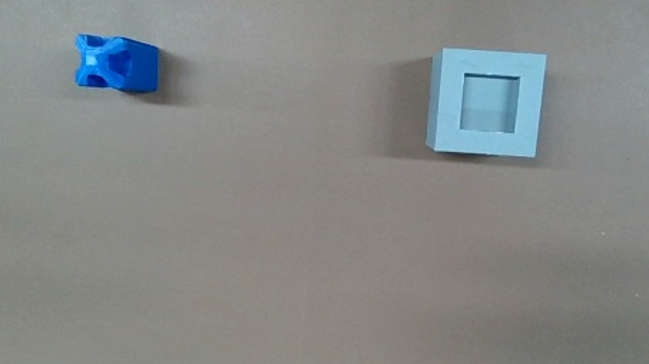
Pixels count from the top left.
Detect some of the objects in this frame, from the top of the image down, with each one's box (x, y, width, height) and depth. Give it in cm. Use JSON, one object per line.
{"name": "blue plastic block", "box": [76, 34, 83, 58], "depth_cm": 50.1}
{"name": "blue plastic block", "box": [427, 49, 119, 109], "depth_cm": 49.0}

